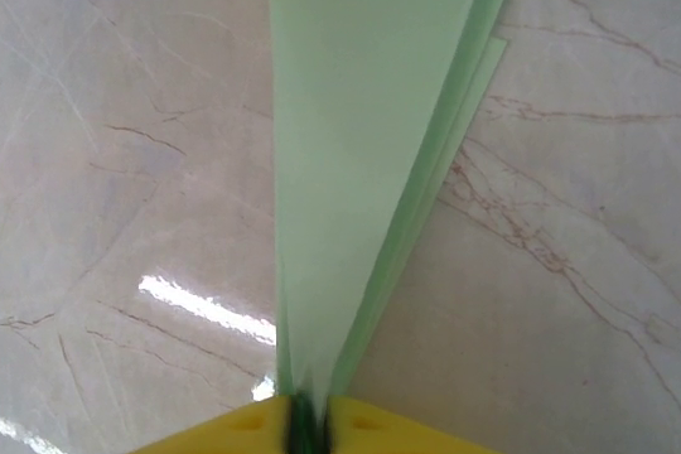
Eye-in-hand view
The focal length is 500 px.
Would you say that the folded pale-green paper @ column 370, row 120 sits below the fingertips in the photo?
no

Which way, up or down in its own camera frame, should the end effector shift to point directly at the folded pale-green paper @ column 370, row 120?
up

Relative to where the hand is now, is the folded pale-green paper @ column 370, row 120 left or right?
right

